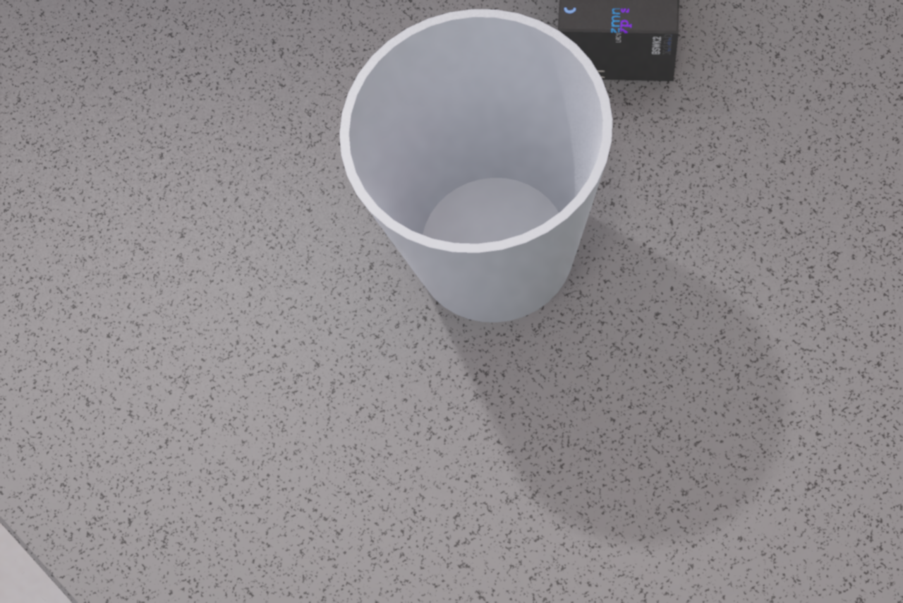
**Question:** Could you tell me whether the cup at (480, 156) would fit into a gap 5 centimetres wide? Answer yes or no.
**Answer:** No.

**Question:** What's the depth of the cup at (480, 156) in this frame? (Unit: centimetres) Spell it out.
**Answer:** Fifty-seven centimetres.

